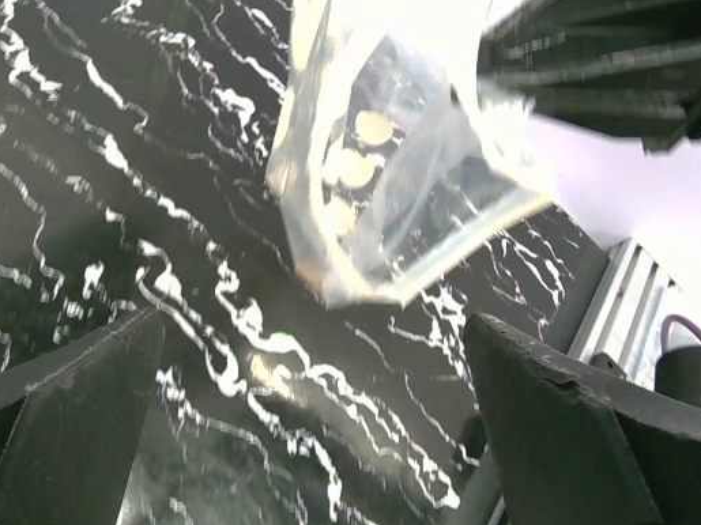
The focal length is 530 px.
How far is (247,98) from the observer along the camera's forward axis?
467 mm

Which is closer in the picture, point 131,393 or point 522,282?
point 131,393

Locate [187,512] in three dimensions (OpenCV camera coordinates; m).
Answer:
(-0.093, 0.142, 0.295)

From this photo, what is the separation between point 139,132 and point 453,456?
0.34m

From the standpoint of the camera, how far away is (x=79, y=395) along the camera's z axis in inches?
3.76

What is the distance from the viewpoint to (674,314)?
25.37 inches

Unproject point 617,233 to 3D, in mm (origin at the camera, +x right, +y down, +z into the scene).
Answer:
(338, -37, 691)

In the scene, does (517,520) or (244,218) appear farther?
(244,218)

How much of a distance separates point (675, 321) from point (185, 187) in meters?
0.57

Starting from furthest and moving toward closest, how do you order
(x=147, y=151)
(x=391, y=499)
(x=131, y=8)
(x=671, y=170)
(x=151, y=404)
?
(x=671, y=170) → (x=131, y=8) → (x=147, y=151) → (x=391, y=499) → (x=151, y=404)

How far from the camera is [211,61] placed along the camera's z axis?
0.47m

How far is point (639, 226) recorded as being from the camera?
0.68 metres

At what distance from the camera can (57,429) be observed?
0.288 ft

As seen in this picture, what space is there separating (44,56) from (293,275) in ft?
0.82

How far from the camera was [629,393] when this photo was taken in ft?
0.30

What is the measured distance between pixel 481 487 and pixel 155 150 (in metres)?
0.35

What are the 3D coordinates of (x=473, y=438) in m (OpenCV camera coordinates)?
(0.095, 0.137, 0.419)

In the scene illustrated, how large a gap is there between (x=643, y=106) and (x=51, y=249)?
322mm

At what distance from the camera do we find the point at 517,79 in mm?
171

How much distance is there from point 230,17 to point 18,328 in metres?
0.36

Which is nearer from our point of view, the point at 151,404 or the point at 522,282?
the point at 151,404

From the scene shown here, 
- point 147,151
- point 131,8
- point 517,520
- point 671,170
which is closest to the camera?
point 517,520

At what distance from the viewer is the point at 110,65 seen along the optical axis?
0.41 metres
